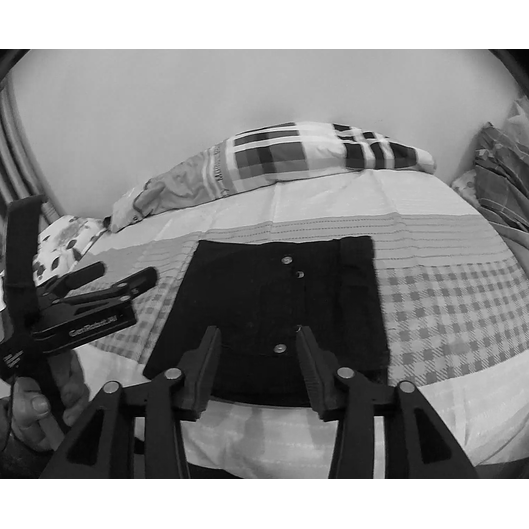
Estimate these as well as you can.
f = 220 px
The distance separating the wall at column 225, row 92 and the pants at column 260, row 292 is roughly 56cm.
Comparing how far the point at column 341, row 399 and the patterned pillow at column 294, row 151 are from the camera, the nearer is the point at column 341, row 399.
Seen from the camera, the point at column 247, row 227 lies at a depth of 38cm.
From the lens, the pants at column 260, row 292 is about 23cm away.
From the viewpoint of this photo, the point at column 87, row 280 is 16cm away.
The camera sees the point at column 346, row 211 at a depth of 34cm.
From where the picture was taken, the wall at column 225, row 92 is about 44cm away.
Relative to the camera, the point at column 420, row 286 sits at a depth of 21cm.
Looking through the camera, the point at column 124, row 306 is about 12cm away.
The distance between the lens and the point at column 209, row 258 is 29cm.
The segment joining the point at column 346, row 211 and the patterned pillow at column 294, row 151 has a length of 19cm.
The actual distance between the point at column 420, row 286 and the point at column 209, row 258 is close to 28cm.
